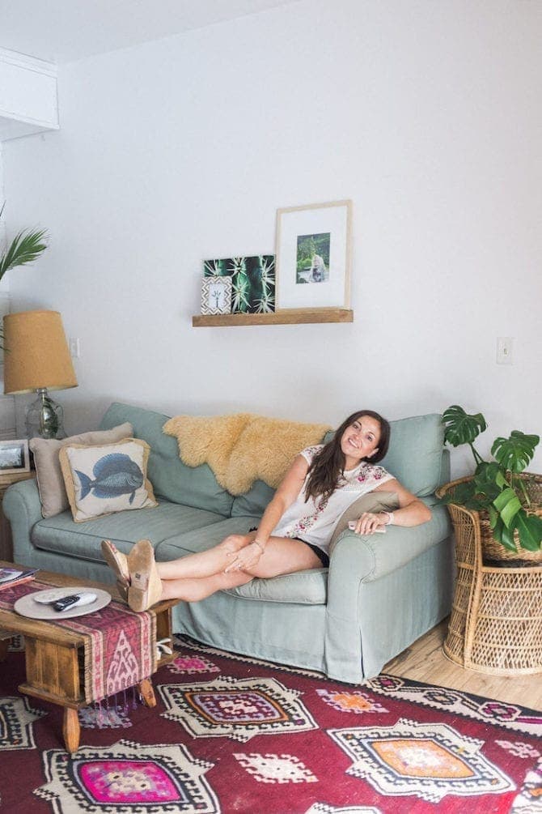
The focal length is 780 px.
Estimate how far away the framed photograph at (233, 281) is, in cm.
392.8
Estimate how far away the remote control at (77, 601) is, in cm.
250.2
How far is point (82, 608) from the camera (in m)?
2.520
